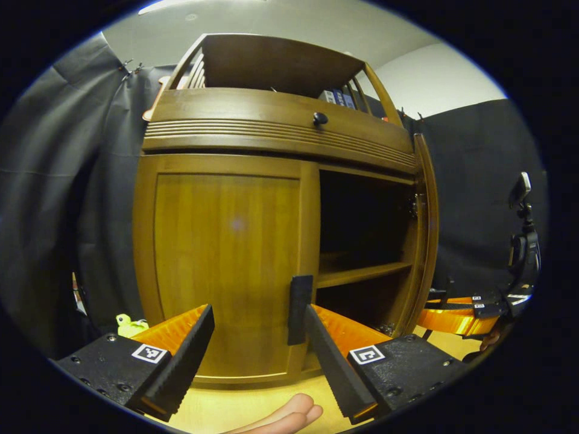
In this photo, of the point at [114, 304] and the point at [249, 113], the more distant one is the point at [114, 304].
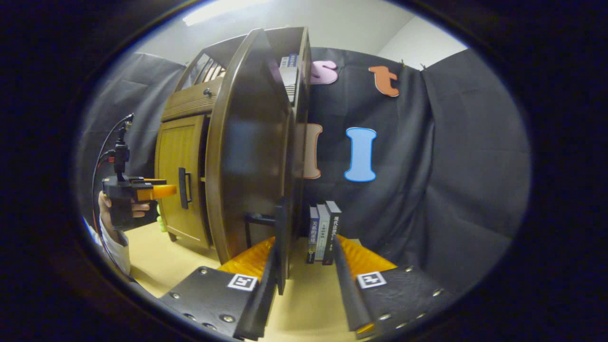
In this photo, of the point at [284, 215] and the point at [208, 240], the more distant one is the point at [208, 240].
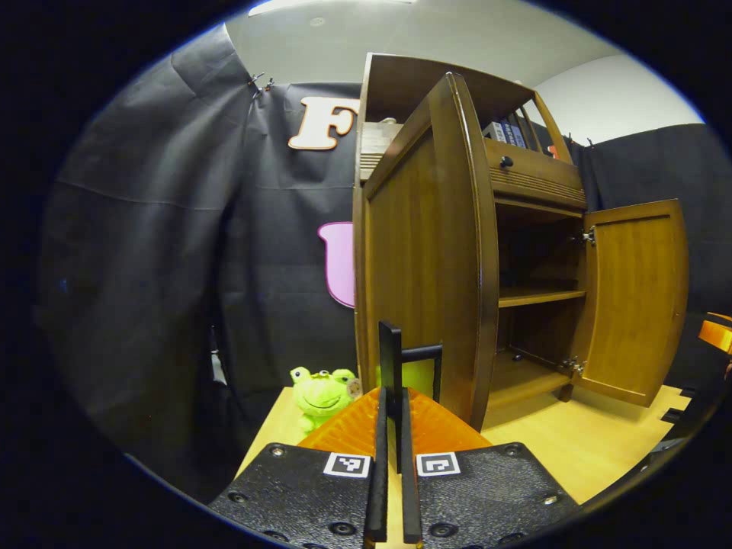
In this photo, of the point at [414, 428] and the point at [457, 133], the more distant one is the point at [457, 133].
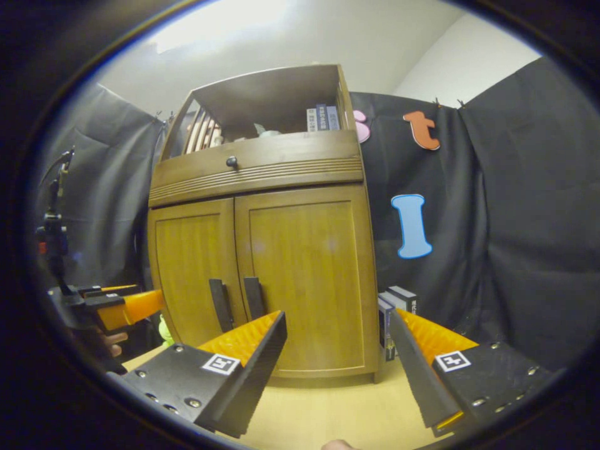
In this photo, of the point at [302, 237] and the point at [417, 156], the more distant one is the point at [417, 156].
